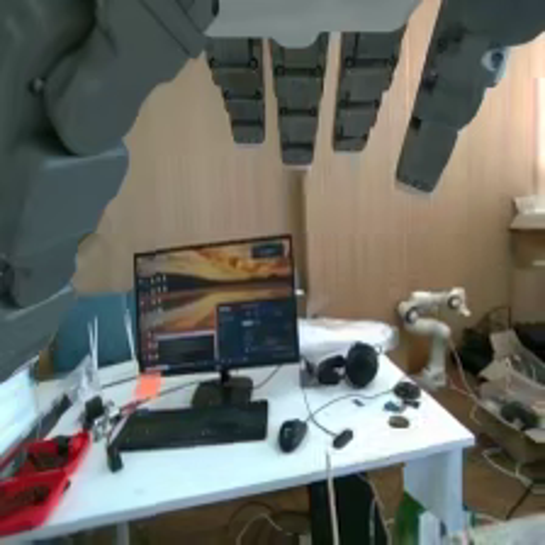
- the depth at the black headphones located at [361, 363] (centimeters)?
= 108.3
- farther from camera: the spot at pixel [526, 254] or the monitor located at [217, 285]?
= spot at pixel [526, 254]
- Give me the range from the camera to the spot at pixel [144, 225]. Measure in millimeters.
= 2577
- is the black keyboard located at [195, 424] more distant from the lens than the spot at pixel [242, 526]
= No.
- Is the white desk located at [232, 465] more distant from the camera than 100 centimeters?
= No.
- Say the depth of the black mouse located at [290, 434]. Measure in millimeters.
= 849
